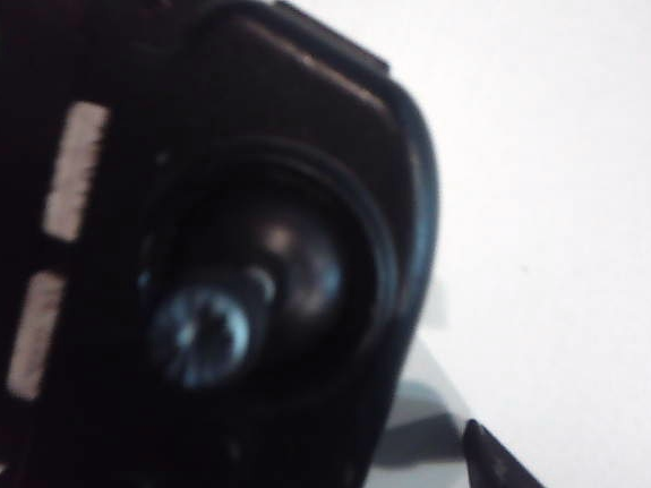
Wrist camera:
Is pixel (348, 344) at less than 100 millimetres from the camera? yes
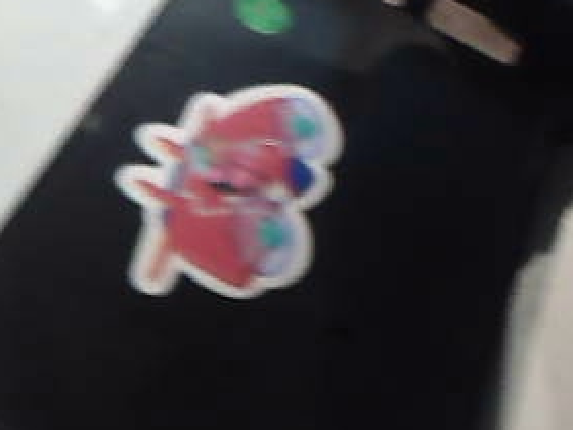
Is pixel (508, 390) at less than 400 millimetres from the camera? yes
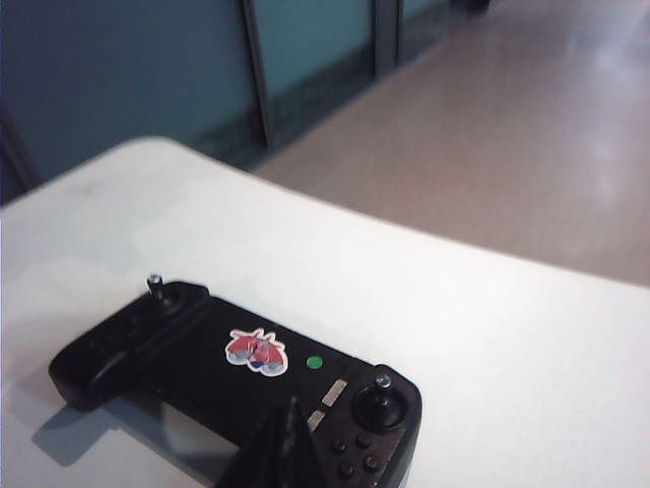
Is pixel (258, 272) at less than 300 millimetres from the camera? no
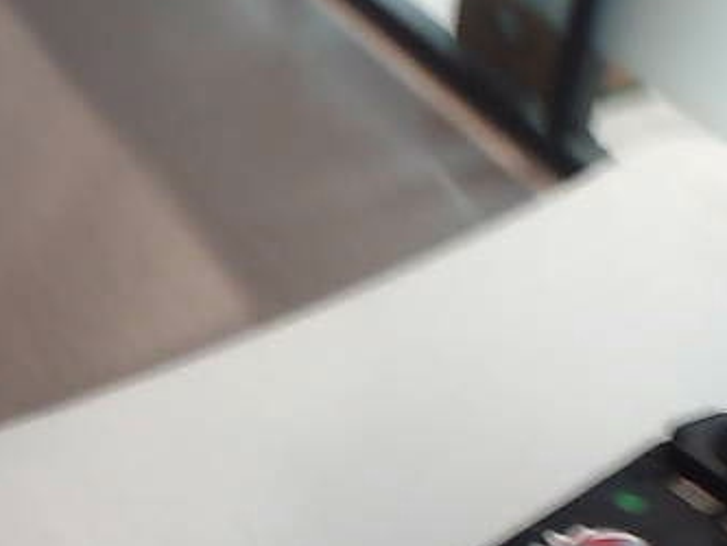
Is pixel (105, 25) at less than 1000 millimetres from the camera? no
